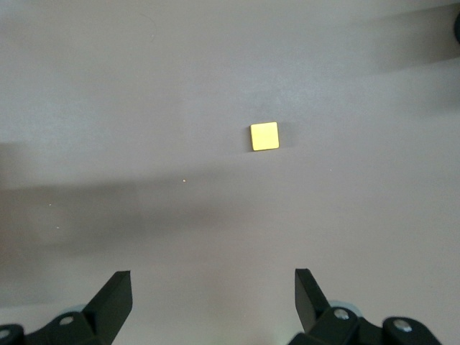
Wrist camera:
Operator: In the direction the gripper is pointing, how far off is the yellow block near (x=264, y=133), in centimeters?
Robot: 37.6 centimeters from the fingertips.
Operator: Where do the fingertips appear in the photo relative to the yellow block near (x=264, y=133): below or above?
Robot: In the photo, the fingertips are below the yellow block near (x=264, y=133).
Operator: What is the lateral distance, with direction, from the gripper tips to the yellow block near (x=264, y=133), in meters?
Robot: My estimate is 0.076 meters to the right.
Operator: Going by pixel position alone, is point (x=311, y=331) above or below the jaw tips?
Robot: Point (x=311, y=331) appears below the jaw tips in the photo.
